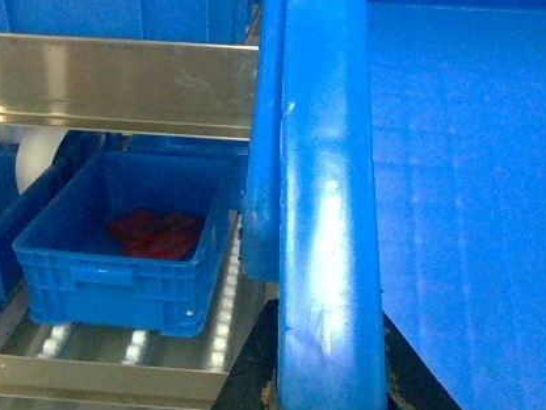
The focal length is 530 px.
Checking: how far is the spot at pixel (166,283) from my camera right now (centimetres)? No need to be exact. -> Looks like 88 centimetres.
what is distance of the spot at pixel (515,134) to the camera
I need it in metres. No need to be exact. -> About 0.28 metres.
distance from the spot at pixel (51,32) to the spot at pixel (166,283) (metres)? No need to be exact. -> roughly 0.46 metres
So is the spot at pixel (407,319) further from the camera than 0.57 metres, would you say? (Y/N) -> N
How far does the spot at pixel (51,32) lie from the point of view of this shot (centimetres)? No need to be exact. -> The spot at pixel (51,32) sits about 54 centimetres away.
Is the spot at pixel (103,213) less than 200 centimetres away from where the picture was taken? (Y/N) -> Y
